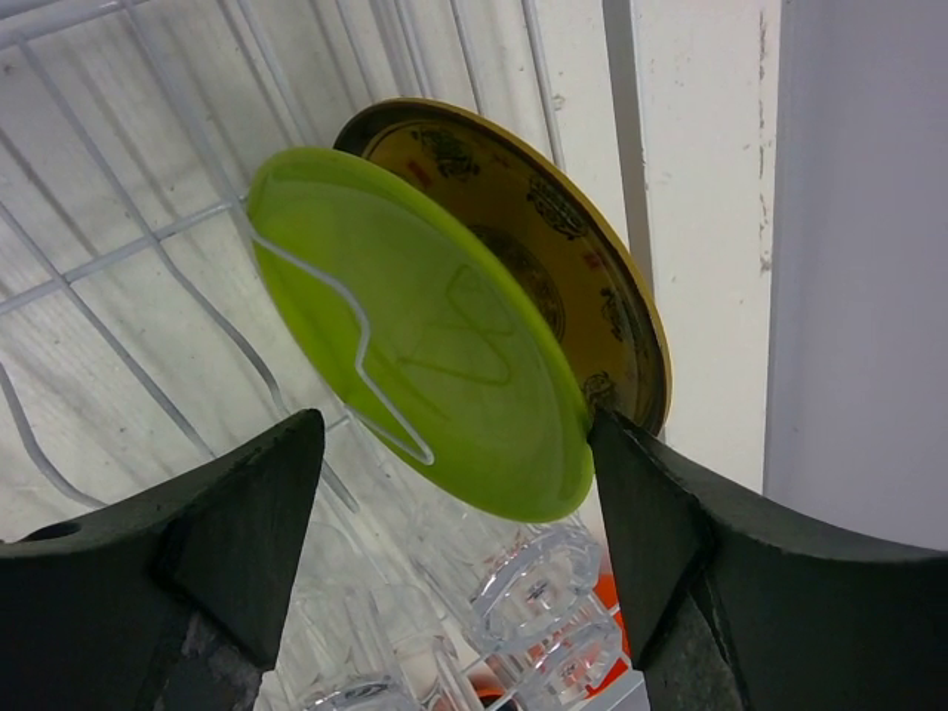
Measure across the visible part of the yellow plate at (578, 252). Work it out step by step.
Physical span: about 11.4 cm
Edges: (388, 99), (671, 383)
Span in the image = sqrt((671 - 388)^2 + (383 - 99)^2) = 401 px
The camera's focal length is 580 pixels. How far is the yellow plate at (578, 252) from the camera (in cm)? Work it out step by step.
Distance = focal length * physical span / span in the image = 580 * 11.4 / 401 = 16.5 cm
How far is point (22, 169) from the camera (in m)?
0.181
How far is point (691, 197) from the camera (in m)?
0.350
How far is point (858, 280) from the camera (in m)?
0.415
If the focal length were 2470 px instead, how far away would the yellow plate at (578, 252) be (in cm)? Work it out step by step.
Distance = focal length * physical span / span in the image = 2470 * 11.4 / 401 = 70.2 cm
